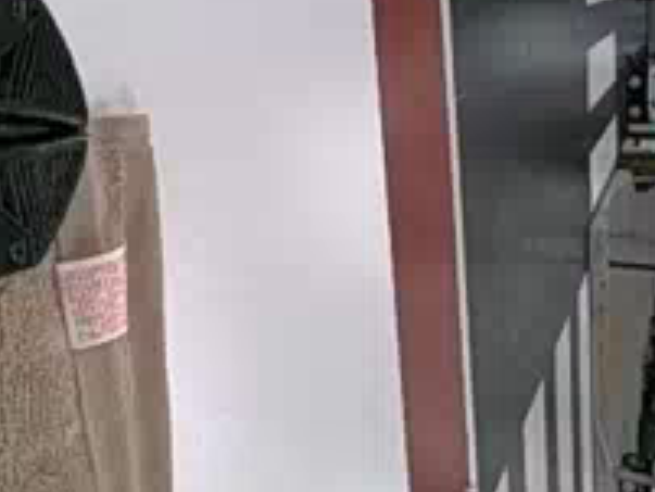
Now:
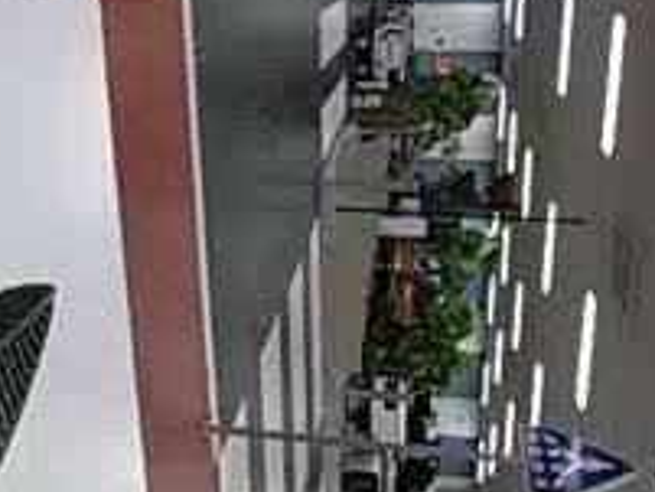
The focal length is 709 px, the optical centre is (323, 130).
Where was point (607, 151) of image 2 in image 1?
out of view
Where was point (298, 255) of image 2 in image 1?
[564, 315]
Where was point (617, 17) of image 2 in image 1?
out of view
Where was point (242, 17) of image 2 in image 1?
[503, 58]
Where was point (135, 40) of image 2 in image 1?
[395, 79]
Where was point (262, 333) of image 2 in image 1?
[526, 399]
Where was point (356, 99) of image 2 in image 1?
[629, 144]
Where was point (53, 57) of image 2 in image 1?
[310, 31]
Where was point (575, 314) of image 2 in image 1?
out of view
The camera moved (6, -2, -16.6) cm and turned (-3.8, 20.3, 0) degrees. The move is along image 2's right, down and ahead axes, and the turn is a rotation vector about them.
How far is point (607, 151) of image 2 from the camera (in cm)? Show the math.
Same point in image 1: out of view, so can't triangulate
Depth ≈ 642.4 cm
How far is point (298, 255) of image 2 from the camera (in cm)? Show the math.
Same point in image 1: (564, 315)
Lens distortion: small
Corrected for the turn = (564, 315) rotated by (3.8, -20.3, 0) degrees = (303, 257)
Disparity in x = 303 - 298 = 5 px, too small to triangulate
Depth ≈ 594.6 cm
